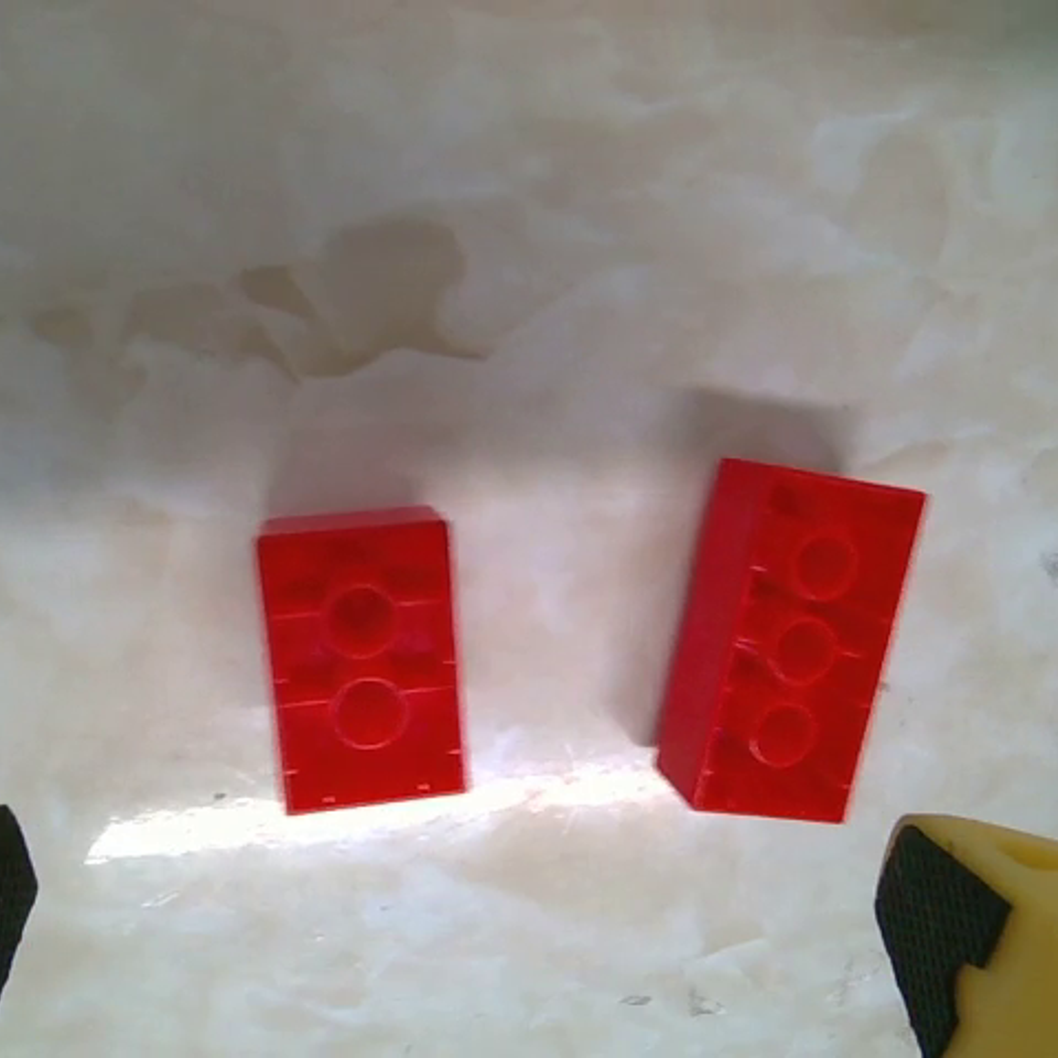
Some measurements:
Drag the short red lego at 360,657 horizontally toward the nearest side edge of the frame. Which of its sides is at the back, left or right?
right
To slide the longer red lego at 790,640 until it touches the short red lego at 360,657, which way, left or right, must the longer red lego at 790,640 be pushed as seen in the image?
left
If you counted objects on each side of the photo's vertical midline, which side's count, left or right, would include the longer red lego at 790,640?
right
